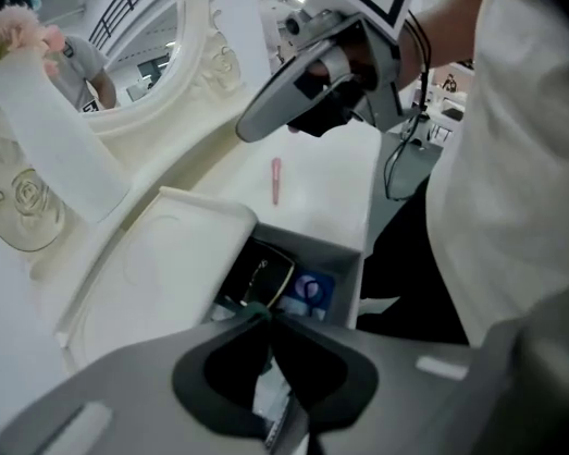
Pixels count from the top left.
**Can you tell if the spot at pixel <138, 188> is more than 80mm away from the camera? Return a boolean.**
True

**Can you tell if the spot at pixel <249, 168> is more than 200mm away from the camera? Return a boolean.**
True

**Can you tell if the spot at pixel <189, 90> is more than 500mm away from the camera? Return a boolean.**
False

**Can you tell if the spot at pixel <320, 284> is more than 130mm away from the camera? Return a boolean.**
True

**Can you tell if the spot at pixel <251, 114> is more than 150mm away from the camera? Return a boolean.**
False

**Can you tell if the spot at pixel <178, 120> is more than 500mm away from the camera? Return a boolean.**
False

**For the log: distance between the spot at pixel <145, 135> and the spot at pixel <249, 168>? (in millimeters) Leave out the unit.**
222

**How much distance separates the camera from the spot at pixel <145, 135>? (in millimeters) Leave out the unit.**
227

